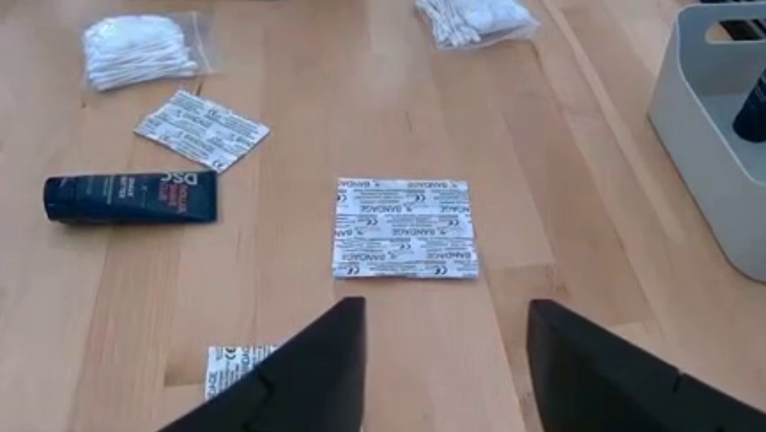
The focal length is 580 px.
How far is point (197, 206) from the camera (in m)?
0.378
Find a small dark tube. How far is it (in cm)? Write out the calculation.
Location: (151, 197)
Edges: (130, 174), (130, 222)
Size in the image = 222 - 174 = 48 px
Physical size ≈ 3.2 cm
Depth = focal length * physical size / size in the image = 580 * 3.2 / 48 = 38.7 cm
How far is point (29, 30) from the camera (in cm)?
51.6
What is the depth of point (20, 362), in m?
0.313
